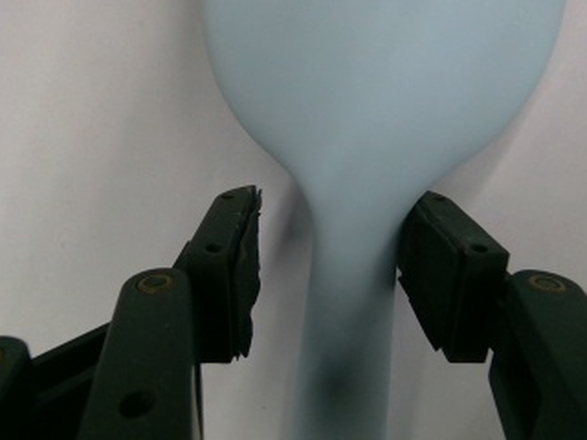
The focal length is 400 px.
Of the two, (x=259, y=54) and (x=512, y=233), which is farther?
(x=512, y=233)

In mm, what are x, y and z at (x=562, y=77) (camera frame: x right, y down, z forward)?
(74, -39, 106)

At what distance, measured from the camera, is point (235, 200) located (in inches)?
3.73

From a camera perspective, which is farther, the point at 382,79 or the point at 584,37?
the point at 584,37

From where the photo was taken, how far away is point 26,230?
13.3cm

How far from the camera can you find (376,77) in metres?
0.070

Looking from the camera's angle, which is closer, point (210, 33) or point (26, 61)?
point (210, 33)

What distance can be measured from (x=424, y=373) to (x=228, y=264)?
88 millimetres

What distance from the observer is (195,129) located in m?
0.121

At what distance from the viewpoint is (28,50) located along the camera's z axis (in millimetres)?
122

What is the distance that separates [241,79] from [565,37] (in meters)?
0.092

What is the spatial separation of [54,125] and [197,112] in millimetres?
46

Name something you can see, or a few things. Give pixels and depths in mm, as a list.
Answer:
- handle (347, 303): 87 mm

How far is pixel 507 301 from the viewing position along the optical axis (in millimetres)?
68

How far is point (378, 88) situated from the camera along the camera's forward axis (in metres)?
0.070

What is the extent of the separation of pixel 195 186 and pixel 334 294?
0.199ft

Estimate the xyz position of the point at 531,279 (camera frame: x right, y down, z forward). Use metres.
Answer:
(0.042, 0.011, 0.069)

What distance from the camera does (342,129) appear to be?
0.074 metres
